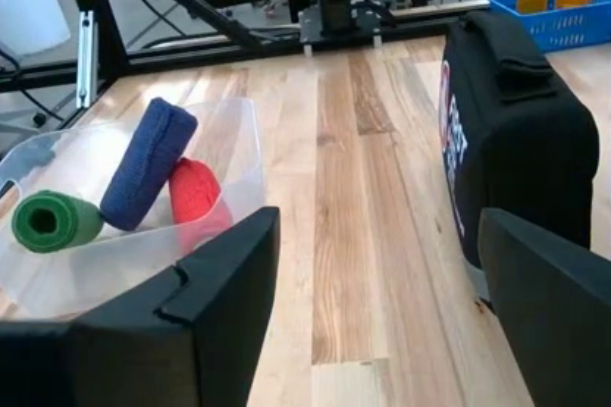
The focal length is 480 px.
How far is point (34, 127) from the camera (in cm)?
275.2
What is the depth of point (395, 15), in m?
0.80
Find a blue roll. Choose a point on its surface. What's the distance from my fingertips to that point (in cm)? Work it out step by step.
Where the fingertips would meet: pixel (382, 226), depth ≈ 10.9 cm
Blue roll: pixel (166, 127), depth ≈ 37.2 cm
Forward = object depth − fingertip depth = 37.2 − 10.9 = 26.3 cm
Right of the fingertips ≈ -14.3 cm
Down from the fingertips ≈ -3.3 cm
Distance = √(forward² + right² + down²) = √(26.3² + (-14.3)² + (-3.3)²) = 30.1 cm
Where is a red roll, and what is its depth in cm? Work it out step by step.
Location: (196, 200)
Edge pixels: (172, 208), (221, 197)
Size in the image = √((221 − 172)² + (208 − 197)²) = 50 px
Real size ≈ 3.6 cm
Distance = focal length × real size ÷ size in the image = 480 × 3.6 ÷ 50 = 34.6 cm
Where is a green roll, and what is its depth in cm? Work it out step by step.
Location: (56, 221)
Edge pixels: (48, 191), (64, 249)
Size in the image = √((64 − 48)² + (249 − 191)²) = 60 px
Real size ≈ 3.7 cm
Distance = focal length × real size ÷ size in the image = 480 × 3.7 ÷ 60 = 29.6 cm
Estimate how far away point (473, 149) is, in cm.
23.8
